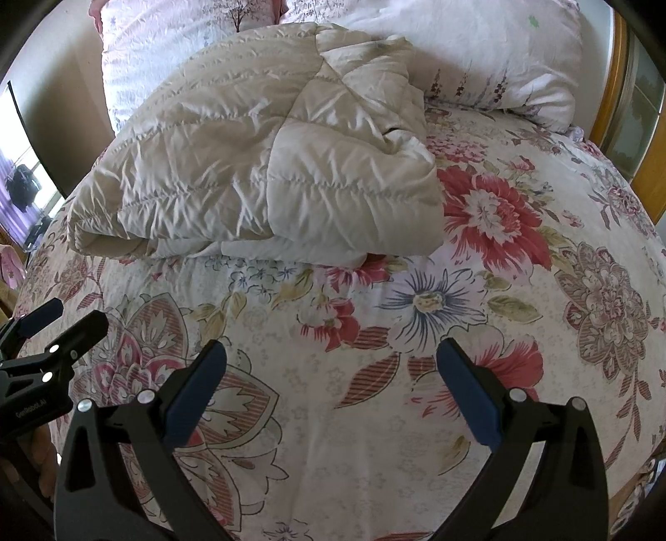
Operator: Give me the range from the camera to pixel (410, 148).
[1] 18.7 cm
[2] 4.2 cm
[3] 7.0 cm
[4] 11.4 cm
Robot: 4
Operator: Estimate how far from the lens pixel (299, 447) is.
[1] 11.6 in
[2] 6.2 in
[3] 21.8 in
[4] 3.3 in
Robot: 4
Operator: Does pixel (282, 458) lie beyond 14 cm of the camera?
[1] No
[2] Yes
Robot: 1
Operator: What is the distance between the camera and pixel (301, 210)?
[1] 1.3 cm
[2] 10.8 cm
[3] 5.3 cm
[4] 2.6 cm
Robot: 2
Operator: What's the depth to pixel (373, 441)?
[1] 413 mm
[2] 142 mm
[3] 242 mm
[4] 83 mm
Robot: 4
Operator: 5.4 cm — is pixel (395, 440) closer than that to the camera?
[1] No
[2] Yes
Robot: 1
